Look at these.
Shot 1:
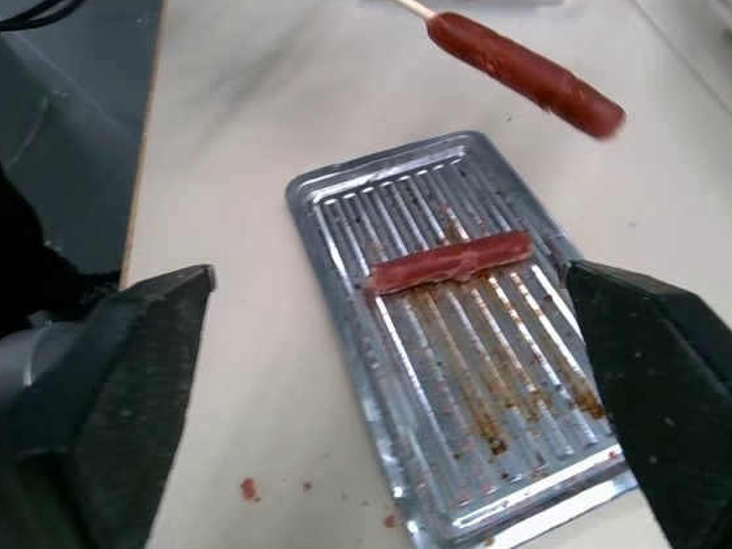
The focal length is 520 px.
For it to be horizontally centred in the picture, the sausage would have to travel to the left.
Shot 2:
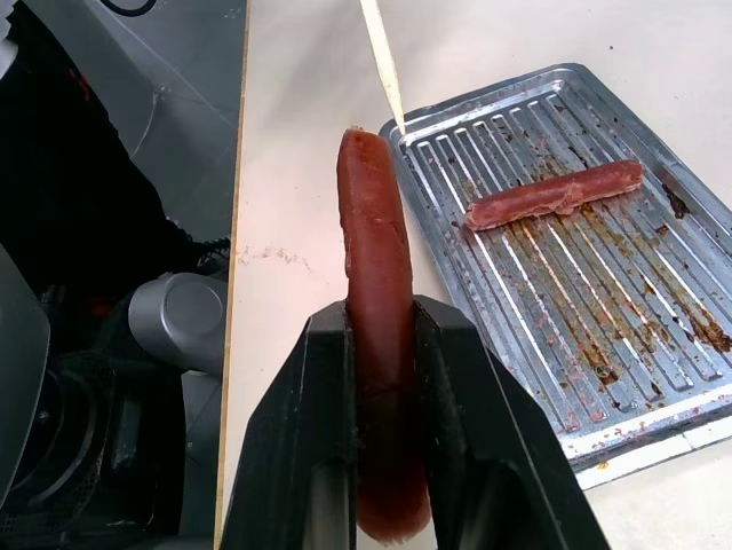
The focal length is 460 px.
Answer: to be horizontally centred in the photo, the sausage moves left.
